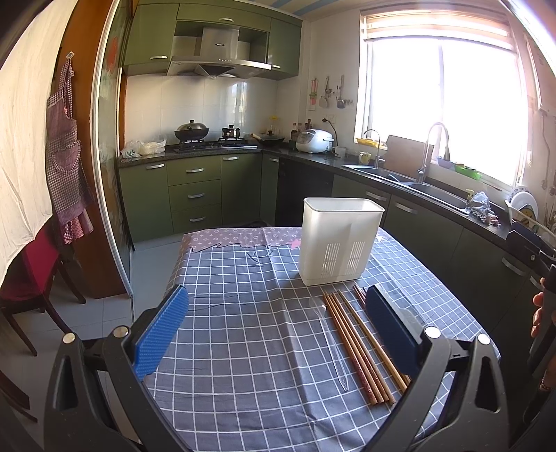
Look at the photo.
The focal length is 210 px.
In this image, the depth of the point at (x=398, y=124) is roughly 4.4 feet.
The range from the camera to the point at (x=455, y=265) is 2.2 feet.
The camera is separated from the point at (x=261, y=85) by 6.8 feet.
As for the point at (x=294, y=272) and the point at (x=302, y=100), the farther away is the point at (x=302, y=100).
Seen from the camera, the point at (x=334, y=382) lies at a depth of 0.7 feet.
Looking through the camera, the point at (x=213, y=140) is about 6.7 feet away.
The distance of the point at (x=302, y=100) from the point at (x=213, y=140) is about 3.4 feet.
